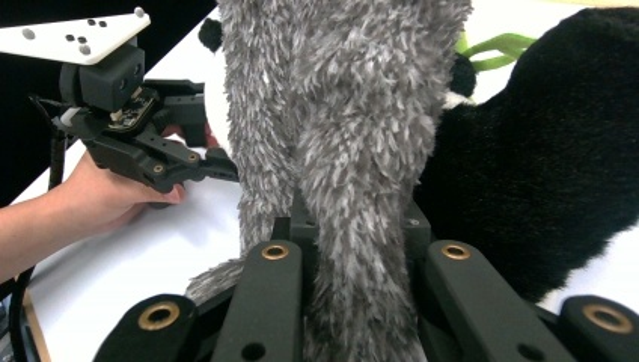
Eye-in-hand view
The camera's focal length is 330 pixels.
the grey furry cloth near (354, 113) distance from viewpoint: 3 inches.
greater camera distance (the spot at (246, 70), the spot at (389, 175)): The spot at (246, 70).
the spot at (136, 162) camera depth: 8 inches.
